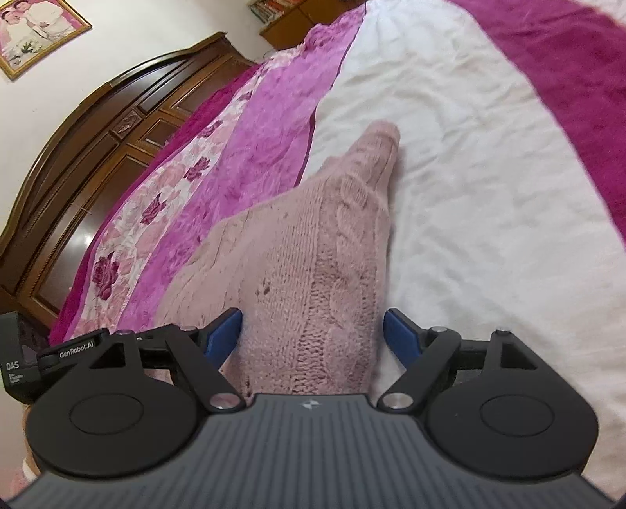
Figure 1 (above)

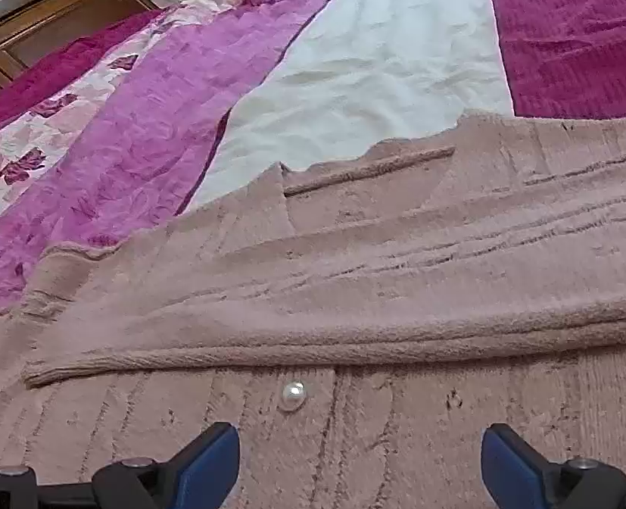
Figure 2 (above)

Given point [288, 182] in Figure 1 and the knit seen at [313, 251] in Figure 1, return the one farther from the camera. point [288, 182] in Figure 1
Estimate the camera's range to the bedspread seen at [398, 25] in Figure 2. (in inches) roughly 25.4 in
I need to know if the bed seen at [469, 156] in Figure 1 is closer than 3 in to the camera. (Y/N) N
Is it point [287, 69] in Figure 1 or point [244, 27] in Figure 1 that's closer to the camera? point [287, 69] in Figure 1
